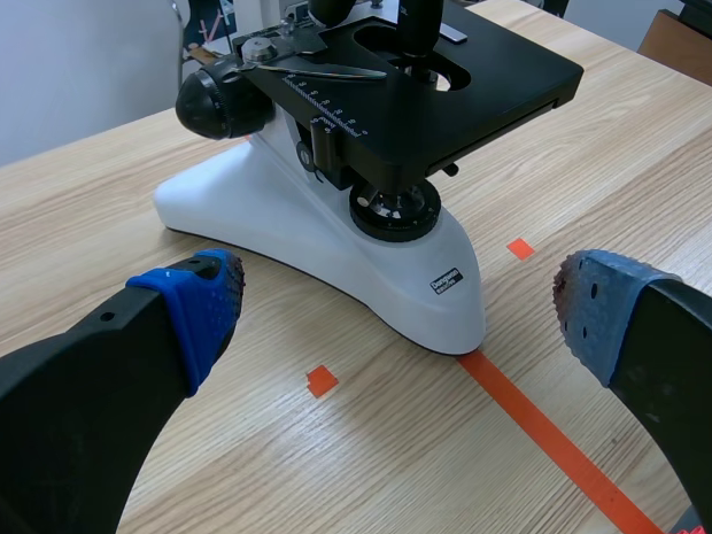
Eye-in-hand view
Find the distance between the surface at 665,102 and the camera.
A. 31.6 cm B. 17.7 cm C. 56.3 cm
C. 56.3 cm
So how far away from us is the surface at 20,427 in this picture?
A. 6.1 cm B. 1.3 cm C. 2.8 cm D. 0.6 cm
A. 6.1 cm
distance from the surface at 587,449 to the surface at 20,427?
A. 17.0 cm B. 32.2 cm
B. 32.2 cm
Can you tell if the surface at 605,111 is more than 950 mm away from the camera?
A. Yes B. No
B. No
